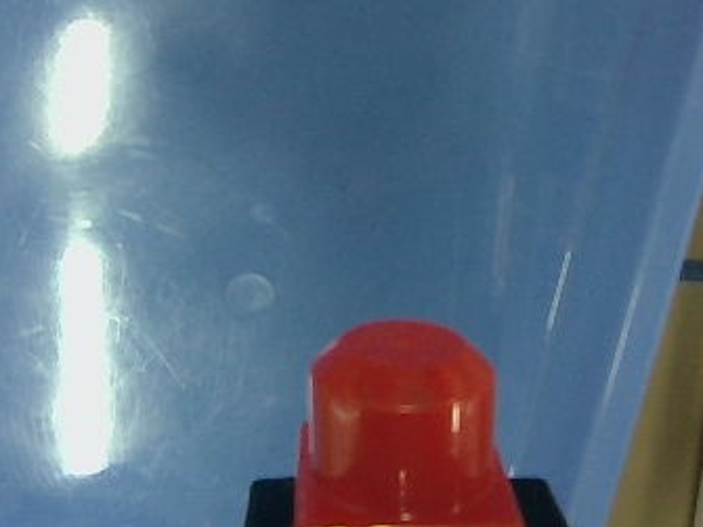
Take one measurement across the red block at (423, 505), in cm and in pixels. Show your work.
Actual size ≈ 3.2 cm
Edges: (295, 503), (519, 507)
Apparent size = sqrt((519 - 295)^2 + (507 - 503)^2) = 224 px
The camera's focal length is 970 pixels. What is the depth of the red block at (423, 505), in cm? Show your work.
Distance = focal length * actual size / apparent size = 970 * 3.2 / 224 = 13.9 cm
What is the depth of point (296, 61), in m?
0.31
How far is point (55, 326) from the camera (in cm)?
32.9
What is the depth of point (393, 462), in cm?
13.8
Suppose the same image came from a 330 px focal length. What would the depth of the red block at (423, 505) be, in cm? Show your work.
Distance = focal length * actual size / apparent size = 330 * 3.2 / 224 = 4.7 cm
